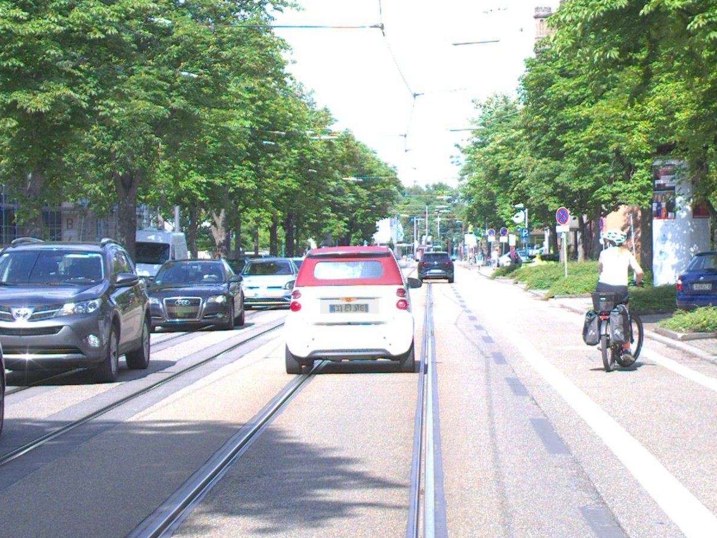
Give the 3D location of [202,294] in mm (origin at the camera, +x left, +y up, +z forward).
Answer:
(2994, -493, 39273)

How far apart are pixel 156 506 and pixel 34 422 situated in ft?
20.1

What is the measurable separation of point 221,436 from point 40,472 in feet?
8.72

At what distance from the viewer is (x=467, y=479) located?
13.4 m

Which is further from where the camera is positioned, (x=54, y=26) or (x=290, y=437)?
(x=54, y=26)

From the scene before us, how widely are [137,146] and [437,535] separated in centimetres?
4810

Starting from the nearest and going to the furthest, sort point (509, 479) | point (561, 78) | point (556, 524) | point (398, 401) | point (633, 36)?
point (556, 524)
point (509, 479)
point (398, 401)
point (633, 36)
point (561, 78)

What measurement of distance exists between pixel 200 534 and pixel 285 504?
1.30m

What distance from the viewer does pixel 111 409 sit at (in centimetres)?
1940

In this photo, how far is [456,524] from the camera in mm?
11282

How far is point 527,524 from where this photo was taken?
11.3 meters

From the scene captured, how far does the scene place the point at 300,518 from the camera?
37.7ft

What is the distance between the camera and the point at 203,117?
206 ft

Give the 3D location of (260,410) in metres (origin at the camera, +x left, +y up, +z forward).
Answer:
(0.92, -1.32, 19.20)

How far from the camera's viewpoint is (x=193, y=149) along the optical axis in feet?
223

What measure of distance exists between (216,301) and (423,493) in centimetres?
2672

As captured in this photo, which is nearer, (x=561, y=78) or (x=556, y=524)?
(x=556, y=524)

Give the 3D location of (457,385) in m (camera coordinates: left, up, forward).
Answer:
(-1.08, -1.27, 22.21)

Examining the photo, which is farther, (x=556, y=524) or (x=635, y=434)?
(x=635, y=434)

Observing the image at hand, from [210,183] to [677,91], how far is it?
3457cm

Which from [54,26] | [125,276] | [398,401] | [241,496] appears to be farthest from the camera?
[54,26]

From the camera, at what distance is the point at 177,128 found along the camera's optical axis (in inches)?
2470

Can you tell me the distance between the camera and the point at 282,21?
2365 inches
